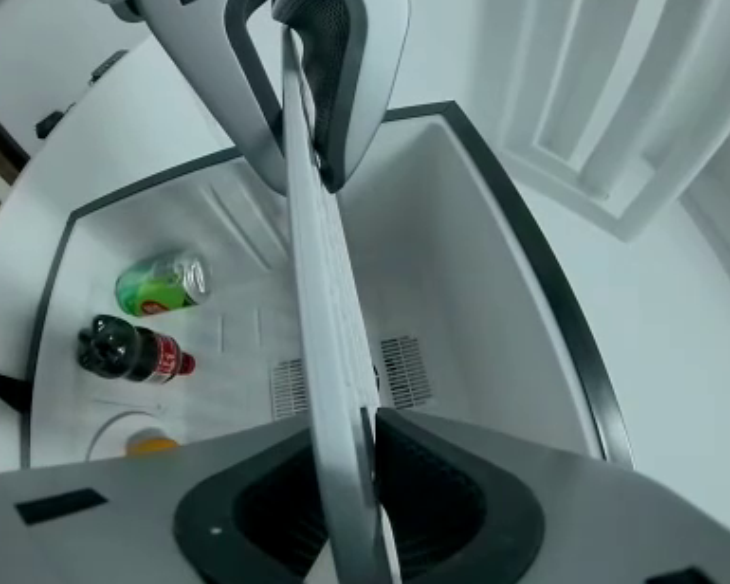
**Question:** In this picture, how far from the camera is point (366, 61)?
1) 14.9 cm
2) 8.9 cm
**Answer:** 2)

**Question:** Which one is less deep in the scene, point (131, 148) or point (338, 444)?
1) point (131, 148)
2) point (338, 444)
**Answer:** 2)

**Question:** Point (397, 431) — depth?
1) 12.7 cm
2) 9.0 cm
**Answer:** 2)

